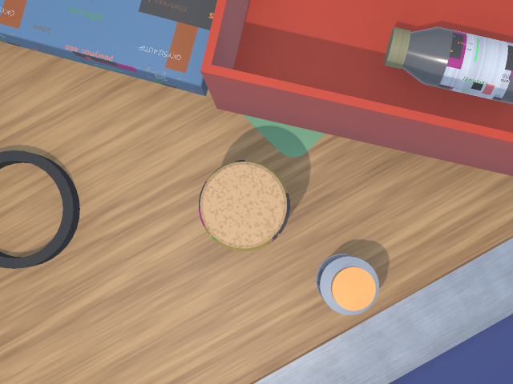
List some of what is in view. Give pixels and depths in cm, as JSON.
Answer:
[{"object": "bottle", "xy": [347, 284], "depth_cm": 60.1}]

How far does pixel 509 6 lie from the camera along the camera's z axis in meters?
0.699

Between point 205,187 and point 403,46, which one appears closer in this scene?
point 205,187

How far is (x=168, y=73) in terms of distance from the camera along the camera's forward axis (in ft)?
2.142

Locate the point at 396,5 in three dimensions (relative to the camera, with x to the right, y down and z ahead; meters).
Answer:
(0.112, -0.150, 0.700)

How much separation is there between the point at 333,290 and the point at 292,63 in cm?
19.9

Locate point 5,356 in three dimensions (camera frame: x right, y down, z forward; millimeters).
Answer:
(-201, 132, 698)

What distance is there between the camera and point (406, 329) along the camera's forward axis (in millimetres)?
1418

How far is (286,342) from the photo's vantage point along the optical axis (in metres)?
0.695

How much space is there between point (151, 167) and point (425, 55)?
0.759 feet

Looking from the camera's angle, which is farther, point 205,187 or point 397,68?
point 397,68

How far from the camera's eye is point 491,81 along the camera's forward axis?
656 mm

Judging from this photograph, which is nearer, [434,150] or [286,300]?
[434,150]

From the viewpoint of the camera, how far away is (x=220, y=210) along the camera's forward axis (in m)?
0.562

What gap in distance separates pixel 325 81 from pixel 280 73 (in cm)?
3.7

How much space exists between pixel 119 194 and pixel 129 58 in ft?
0.373

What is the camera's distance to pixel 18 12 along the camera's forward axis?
656mm

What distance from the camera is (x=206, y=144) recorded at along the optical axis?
0.702 meters
